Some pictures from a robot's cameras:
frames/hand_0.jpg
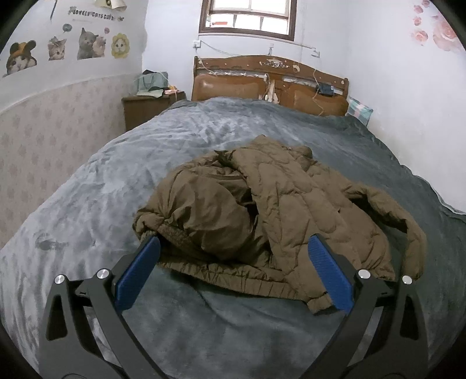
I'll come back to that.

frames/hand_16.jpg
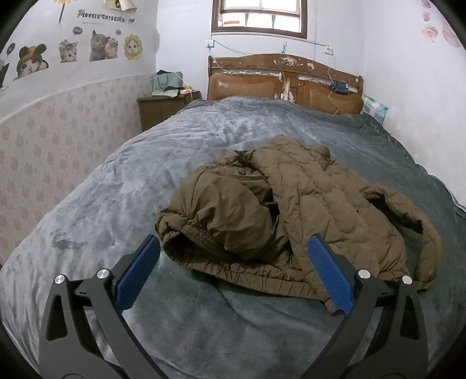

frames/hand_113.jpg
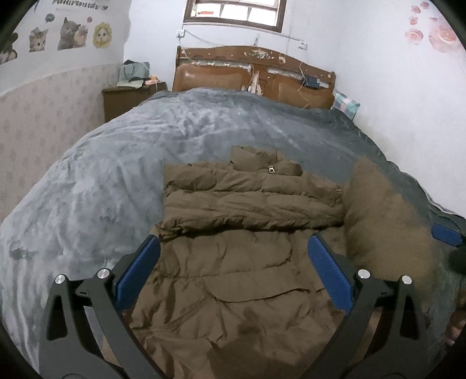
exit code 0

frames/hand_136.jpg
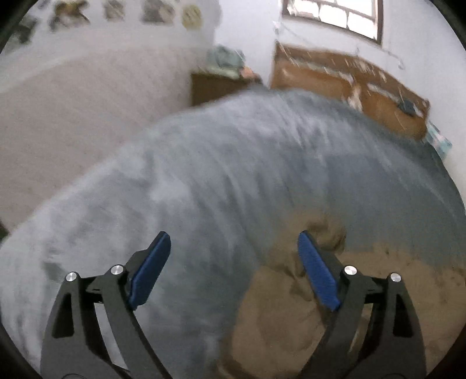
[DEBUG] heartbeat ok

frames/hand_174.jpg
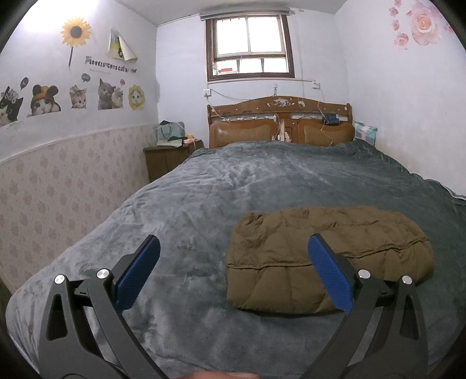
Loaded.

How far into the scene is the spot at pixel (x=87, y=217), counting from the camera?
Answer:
roughly 45.8in
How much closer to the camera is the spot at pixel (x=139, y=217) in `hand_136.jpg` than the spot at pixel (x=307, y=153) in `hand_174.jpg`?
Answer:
42.2in
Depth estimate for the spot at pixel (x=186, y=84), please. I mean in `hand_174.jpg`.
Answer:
roughly 77.2in
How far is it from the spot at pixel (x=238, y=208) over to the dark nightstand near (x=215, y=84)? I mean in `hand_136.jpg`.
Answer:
roughly 59.9in
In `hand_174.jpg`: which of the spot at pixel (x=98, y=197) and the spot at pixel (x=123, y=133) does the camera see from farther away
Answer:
the spot at pixel (x=123, y=133)
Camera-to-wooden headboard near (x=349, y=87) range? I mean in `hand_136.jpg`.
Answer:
roughly 44.1in
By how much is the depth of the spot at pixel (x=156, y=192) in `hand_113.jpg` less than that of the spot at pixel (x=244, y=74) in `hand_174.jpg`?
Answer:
56.7in
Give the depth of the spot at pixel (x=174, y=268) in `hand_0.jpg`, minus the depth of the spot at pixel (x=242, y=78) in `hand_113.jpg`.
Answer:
-49.1in
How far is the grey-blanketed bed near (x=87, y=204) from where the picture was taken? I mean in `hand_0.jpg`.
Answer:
roughly 14.1in
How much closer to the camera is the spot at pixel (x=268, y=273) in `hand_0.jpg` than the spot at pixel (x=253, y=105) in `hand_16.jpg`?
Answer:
39.9in
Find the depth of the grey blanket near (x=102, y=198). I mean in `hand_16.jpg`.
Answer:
roughly 16.1in
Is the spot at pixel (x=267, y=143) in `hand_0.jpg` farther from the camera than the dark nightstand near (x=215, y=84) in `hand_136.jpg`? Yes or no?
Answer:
no
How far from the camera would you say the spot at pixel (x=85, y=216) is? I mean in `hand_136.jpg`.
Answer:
roughly 10.3in
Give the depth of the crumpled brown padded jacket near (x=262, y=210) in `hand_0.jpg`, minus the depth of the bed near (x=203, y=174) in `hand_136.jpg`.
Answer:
-2.7in
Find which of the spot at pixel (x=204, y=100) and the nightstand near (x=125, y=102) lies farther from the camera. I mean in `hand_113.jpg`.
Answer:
the nightstand near (x=125, y=102)
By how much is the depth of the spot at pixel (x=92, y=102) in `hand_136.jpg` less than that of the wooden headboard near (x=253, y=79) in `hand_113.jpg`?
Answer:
27.0in
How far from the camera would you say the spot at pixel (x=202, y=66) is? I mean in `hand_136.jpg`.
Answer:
roughly 60.5in
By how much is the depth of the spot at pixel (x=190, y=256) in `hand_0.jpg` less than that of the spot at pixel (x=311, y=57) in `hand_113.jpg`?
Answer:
46.5in
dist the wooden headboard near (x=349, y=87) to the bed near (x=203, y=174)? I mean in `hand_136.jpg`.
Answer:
roughly 60.3in
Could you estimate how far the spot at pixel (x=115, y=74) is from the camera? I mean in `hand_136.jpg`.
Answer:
roughly 34.2in
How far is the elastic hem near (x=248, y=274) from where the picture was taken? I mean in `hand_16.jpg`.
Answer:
roughly 10.7in
